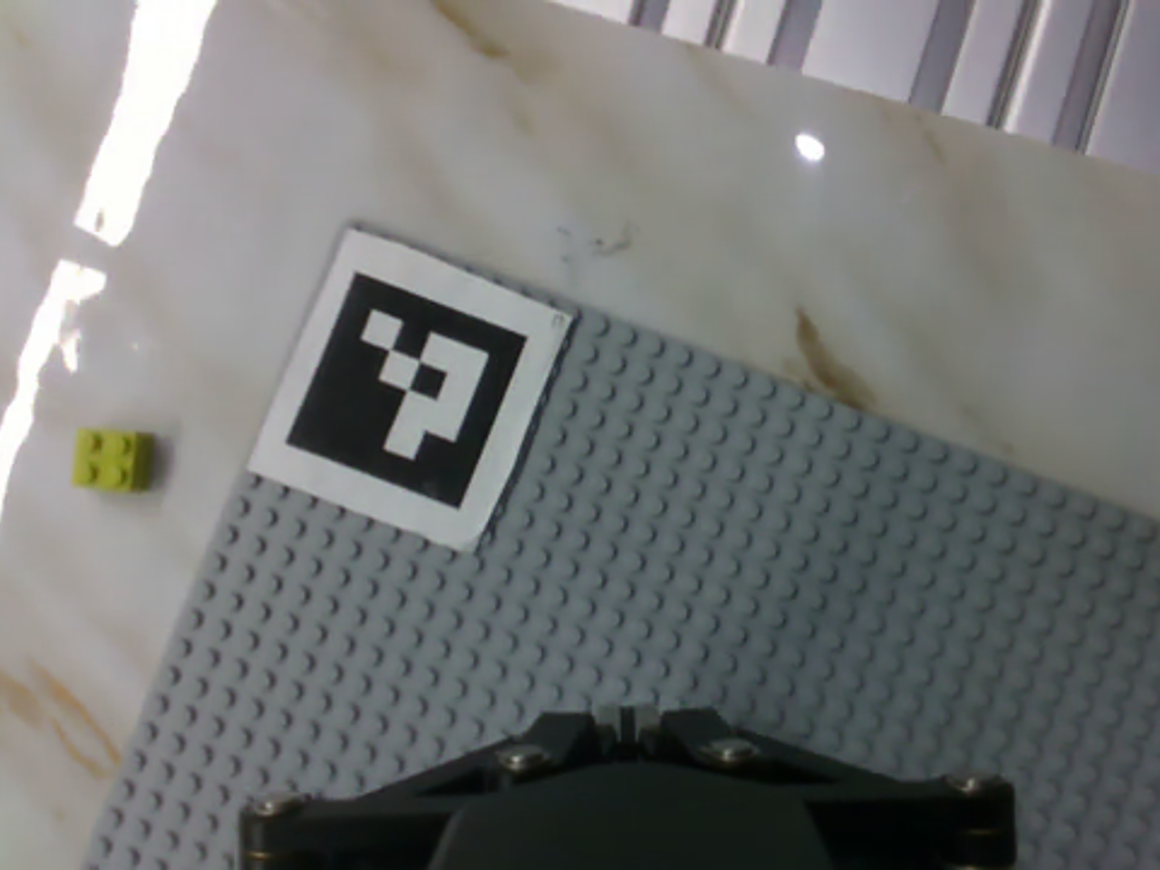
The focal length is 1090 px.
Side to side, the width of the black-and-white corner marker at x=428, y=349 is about 6.6 cm.
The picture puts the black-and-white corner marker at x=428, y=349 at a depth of 29.3 cm.
